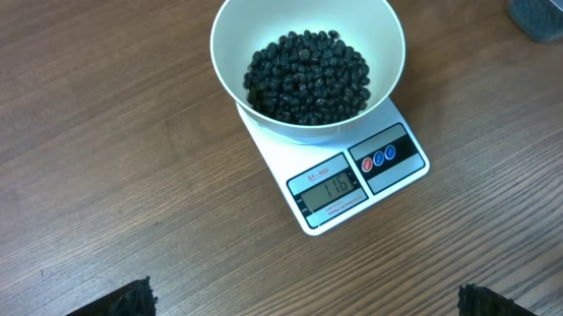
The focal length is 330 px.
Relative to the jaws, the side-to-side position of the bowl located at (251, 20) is 6.2 cm to the left.
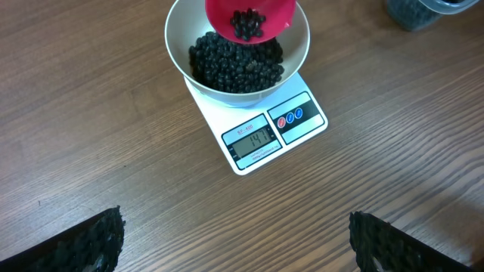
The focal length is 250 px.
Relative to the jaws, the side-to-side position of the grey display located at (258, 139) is 2.0 cm to the right.
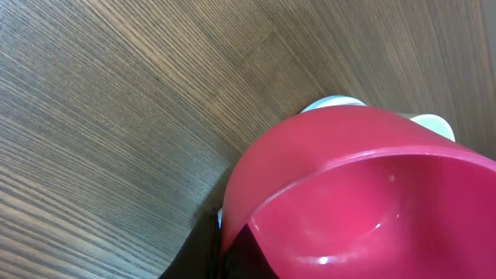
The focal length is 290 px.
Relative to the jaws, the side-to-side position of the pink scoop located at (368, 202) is 6.1 cm to the right.
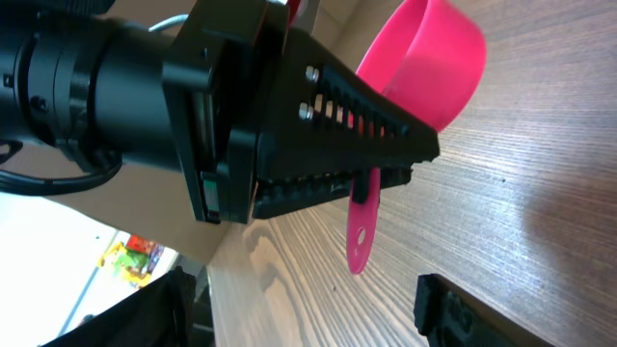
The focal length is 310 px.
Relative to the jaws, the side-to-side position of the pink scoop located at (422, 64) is 5.4 cm to the right.
